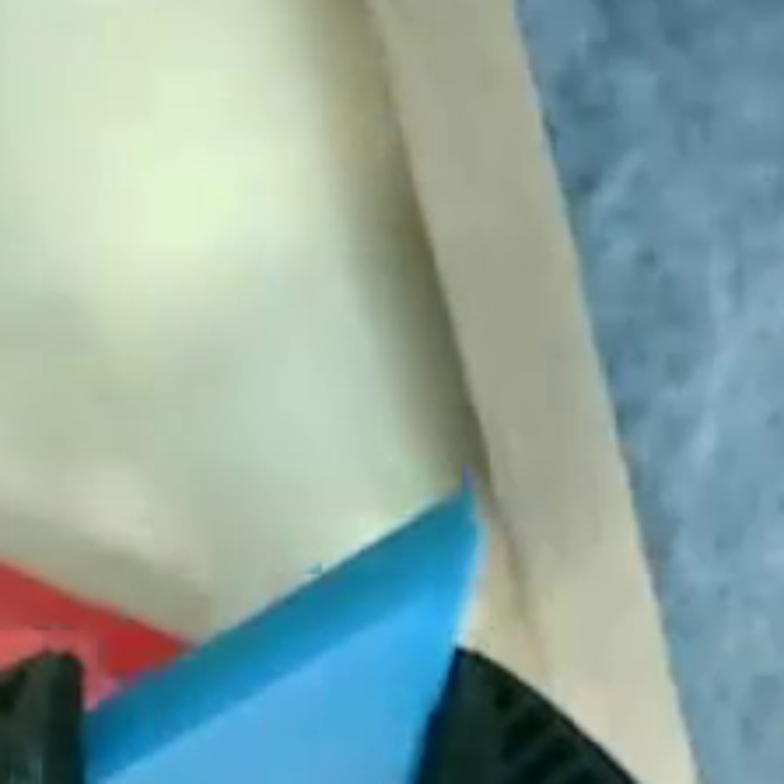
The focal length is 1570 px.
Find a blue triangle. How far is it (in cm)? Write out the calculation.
Position in the image: (260, 757)
Opposite edges: (132, 688), (416, 764)
Size in the image = sqrt((416 - 132)^2 + (764 - 688)^2) = 294 px
Physical size ≈ 2.1 cm
Depth = focal length * physical size / size in the image = 1570 * 2.1 / 294 = 11.2 cm
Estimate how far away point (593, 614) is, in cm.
12.8
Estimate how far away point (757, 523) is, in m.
0.134
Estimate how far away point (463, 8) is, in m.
0.108
